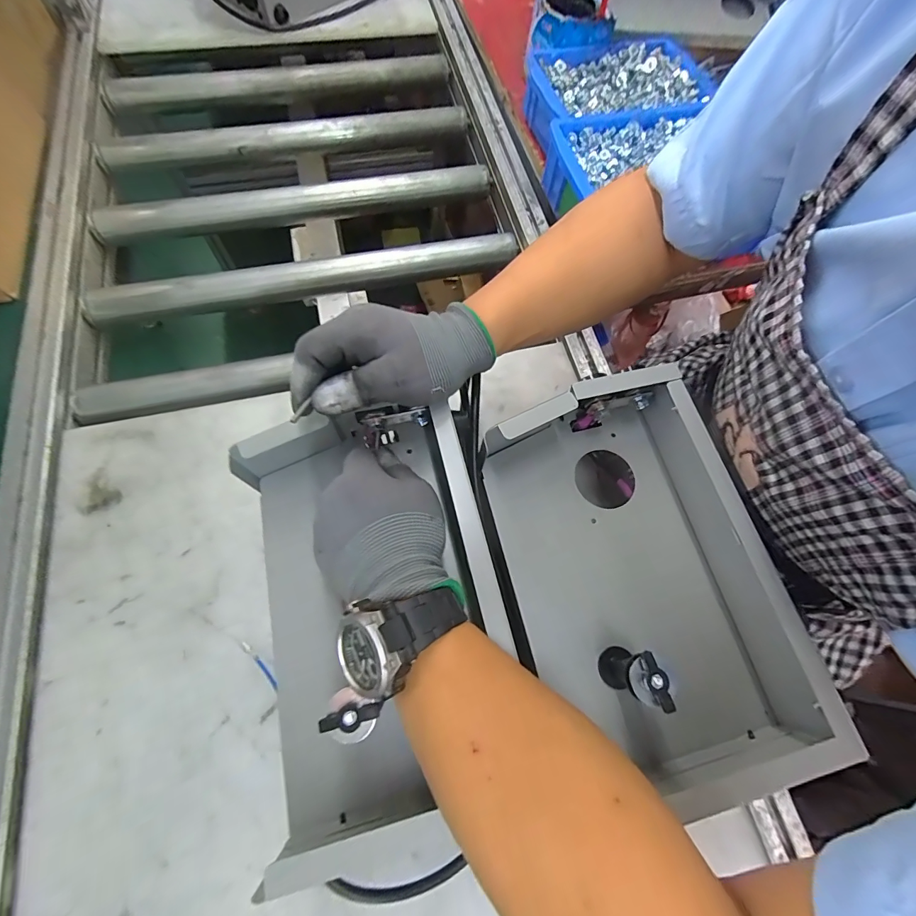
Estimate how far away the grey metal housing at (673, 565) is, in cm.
30.6
